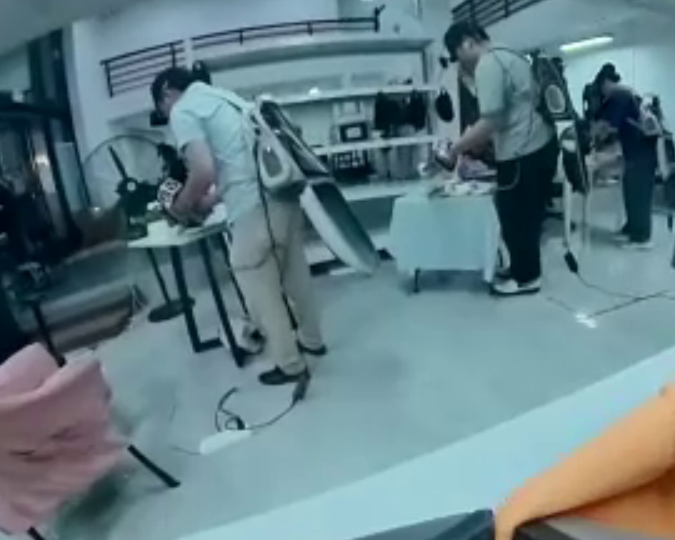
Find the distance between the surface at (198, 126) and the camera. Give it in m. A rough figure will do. About 1.6 meters.
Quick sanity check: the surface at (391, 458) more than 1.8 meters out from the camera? No.
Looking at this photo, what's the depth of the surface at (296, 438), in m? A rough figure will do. About 1.5 meters.
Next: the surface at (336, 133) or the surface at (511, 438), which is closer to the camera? The surface at (511, 438).
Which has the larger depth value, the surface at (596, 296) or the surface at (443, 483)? The surface at (596, 296).
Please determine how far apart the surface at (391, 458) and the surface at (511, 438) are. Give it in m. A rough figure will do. About 1.1 meters.
